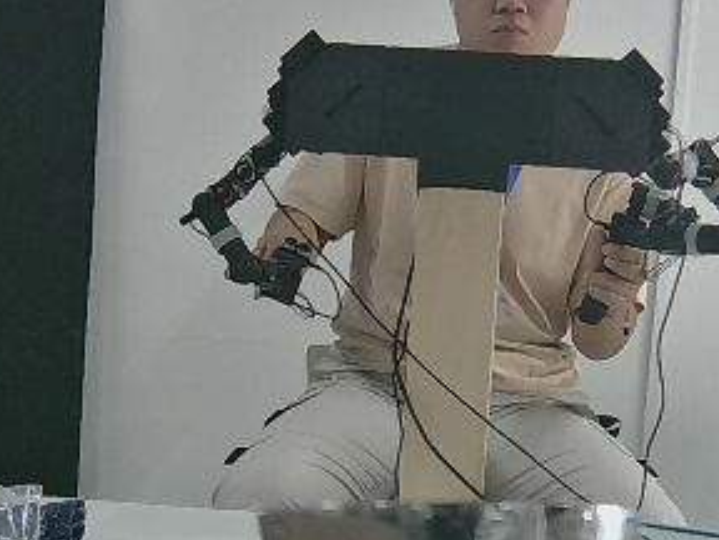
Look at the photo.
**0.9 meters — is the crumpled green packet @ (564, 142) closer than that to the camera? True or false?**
This photo doesn't show any crumpled green packet.

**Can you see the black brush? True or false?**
False

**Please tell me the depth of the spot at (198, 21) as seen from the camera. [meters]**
2.57 meters

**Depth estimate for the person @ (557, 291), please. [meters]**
1.84 meters

